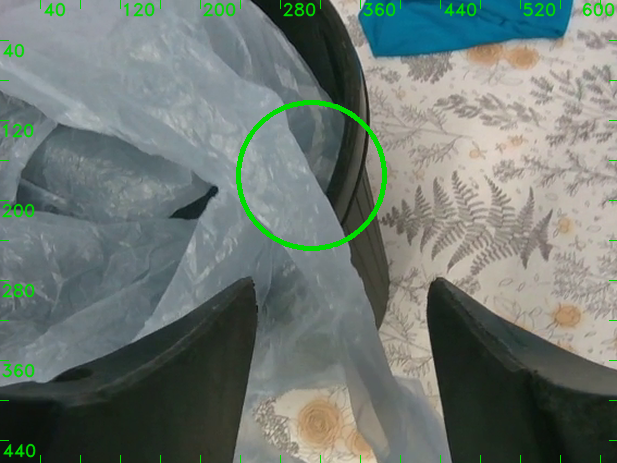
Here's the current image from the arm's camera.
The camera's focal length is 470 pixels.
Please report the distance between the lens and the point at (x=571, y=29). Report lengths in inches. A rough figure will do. 18 inches
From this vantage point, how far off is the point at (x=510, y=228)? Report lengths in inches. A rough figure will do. 16 inches
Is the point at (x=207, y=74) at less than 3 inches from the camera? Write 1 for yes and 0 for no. 0
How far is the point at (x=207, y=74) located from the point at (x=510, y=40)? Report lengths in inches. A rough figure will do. 18 inches
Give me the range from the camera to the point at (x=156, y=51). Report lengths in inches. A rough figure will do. 5 inches
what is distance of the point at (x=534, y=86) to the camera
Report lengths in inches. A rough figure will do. 18 inches
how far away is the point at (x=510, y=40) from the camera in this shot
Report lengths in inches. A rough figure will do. 19 inches
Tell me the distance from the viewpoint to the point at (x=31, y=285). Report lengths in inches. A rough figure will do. 9 inches
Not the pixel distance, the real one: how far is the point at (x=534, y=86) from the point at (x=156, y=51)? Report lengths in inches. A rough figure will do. 17 inches
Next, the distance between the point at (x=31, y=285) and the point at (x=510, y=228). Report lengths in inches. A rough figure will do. 14 inches
